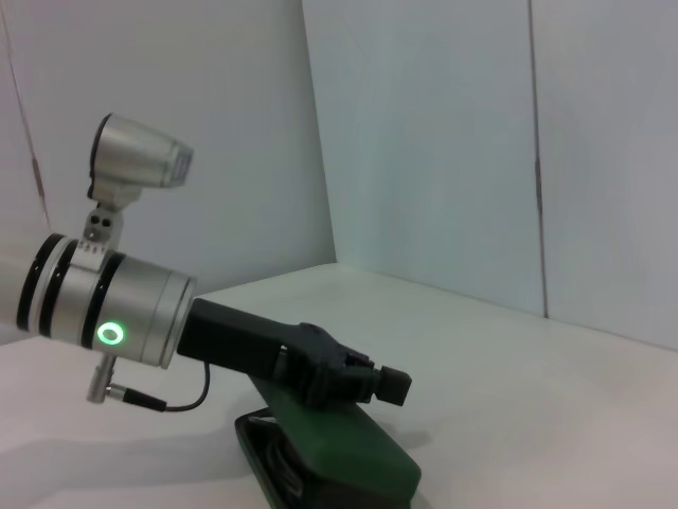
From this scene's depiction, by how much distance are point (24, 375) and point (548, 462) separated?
19.78 inches

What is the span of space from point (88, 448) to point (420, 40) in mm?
501

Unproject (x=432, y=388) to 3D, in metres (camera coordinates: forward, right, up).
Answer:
(0.509, 0.069, -0.105)

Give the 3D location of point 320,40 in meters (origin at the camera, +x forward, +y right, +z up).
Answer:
(0.852, -0.034, 0.285)

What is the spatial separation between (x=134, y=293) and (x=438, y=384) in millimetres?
268

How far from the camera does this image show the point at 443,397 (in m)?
0.493

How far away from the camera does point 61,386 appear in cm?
60.2

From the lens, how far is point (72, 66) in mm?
732

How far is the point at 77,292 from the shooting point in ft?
1.094

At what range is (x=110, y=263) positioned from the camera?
1.142 ft

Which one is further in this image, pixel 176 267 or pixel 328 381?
pixel 176 267

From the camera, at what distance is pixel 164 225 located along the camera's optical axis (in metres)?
0.822

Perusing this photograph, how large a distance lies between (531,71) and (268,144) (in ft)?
1.383

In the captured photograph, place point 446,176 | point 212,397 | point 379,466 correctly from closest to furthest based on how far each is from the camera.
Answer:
point 379,466 < point 212,397 < point 446,176

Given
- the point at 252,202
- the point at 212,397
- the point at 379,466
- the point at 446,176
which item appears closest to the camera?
the point at 379,466

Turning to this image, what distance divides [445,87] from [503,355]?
0.285m

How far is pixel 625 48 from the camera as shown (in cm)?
49.1

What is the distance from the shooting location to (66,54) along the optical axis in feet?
2.383

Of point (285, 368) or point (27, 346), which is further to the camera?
point (27, 346)

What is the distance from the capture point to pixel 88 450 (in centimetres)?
48.0

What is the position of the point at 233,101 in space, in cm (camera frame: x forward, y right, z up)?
(85.1, -14.9, 20.5)

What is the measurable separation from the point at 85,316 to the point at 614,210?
412 millimetres

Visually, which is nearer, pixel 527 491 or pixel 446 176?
pixel 527 491
